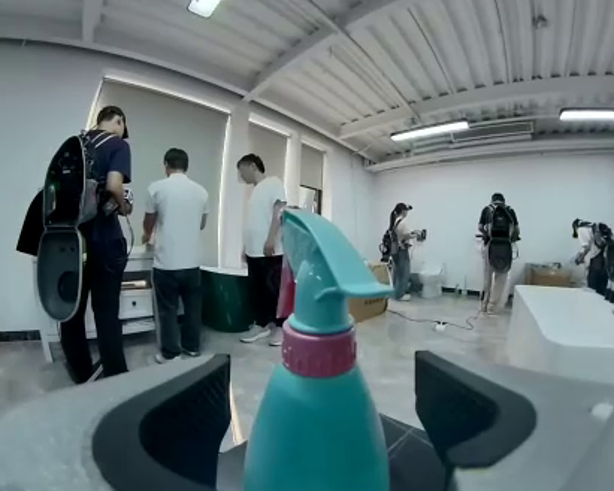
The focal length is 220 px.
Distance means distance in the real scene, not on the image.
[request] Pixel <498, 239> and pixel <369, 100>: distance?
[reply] 2.61 m
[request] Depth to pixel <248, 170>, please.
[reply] 2.06 m
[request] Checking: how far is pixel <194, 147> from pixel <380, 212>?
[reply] 3.73 m
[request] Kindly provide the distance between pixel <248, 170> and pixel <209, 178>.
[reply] 0.92 m
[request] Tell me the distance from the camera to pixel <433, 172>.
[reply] 3.87 m
